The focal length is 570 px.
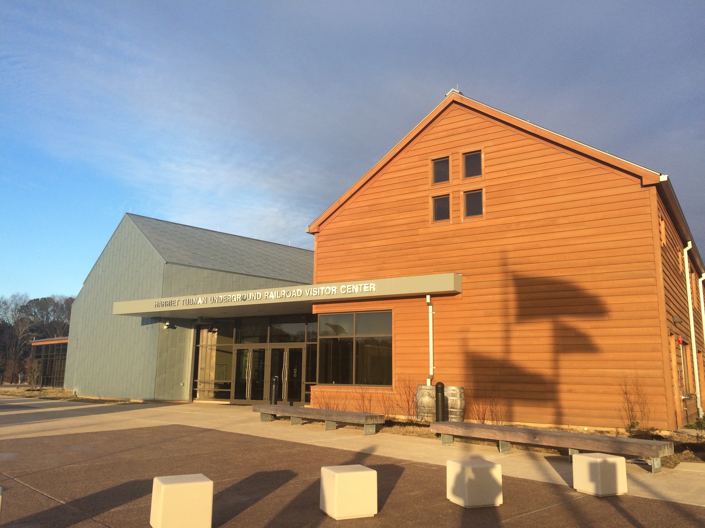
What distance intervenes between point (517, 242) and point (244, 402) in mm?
13594

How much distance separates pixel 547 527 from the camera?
19.7ft

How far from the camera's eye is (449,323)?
1585 centimetres

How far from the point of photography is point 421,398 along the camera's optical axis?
49.3ft

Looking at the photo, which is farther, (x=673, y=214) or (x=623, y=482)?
(x=673, y=214)

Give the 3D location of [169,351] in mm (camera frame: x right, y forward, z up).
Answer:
(-8062, 25297, -3883)

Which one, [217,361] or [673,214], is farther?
[217,361]

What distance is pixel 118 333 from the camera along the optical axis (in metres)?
27.7

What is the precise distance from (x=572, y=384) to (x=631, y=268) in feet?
10.2

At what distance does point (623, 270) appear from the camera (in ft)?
45.0

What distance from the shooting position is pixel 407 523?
20.4 ft

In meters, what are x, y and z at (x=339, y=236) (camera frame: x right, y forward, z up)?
(-0.42, 18.64, 0.90)

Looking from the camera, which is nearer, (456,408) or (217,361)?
(456,408)

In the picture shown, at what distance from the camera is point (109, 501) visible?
693 centimetres

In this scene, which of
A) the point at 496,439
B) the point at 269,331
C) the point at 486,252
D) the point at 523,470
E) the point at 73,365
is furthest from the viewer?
the point at 73,365

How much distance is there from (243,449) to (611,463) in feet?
22.0

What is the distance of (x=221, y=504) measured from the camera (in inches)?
271

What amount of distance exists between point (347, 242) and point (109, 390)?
16.3 metres

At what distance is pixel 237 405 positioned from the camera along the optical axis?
74.8 feet

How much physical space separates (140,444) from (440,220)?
387 inches

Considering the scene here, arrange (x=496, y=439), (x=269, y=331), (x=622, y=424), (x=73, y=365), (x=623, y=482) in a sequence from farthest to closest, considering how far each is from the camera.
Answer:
(x=73, y=365)
(x=269, y=331)
(x=622, y=424)
(x=496, y=439)
(x=623, y=482)

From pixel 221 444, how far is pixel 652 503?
7.99m

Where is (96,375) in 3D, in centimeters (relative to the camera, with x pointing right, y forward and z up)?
(-1287, 2881, -563)
